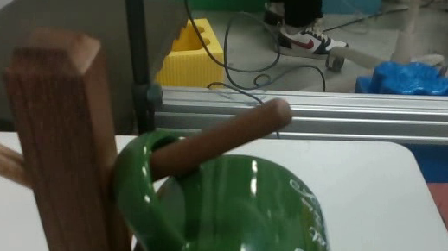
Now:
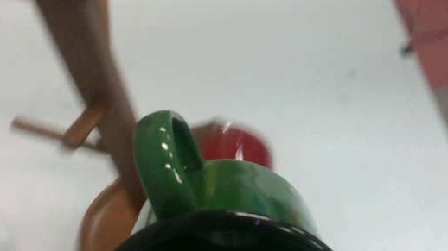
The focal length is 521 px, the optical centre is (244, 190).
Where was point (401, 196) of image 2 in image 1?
out of view
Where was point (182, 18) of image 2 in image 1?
hidden
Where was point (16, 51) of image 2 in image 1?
[14, 209]
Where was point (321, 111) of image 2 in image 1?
out of view
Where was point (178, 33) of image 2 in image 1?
hidden
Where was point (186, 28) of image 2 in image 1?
hidden
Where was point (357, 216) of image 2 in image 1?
out of view
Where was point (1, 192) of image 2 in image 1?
out of view
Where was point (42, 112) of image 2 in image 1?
out of view
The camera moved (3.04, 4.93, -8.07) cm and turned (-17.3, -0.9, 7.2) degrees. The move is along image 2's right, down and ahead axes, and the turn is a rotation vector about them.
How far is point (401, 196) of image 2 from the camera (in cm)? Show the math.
Match in image 1: out of view, so can't triangulate
Depth by eye ≈ 49.0 cm
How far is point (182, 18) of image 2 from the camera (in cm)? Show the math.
Match in image 1: hidden, so can't triangulate
Depth by eye ≈ 64.8 cm
